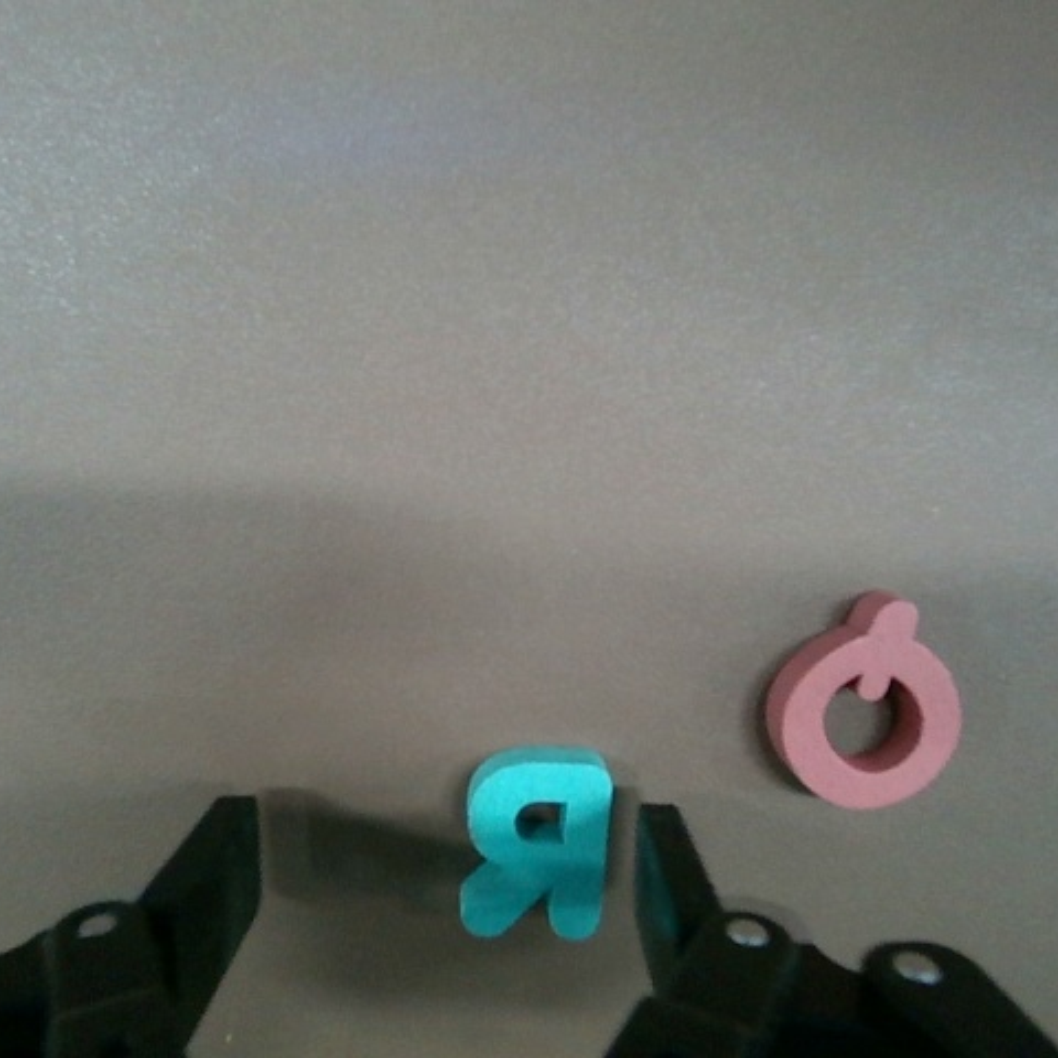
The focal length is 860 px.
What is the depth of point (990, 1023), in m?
0.09
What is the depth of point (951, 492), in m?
0.15
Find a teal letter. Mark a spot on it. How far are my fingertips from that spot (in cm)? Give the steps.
Where the fingertips would meet: pixel (446, 861), depth ≈ 16.4 cm
Teal letter: pixel (541, 858), depth ≈ 15.2 cm
Forward = object depth - fingertip depth = 15.2 - 16.4 = -1.2 cm
Right of the fingertips ≈ 1.8 cm
Down from the fingertips ≈ -0.5 cm
Total distance = √(forward² + right² + down²) = √((-1.2)² + 1.8² + (-0.5)²) = 2.2 cm
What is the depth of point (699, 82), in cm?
14.0
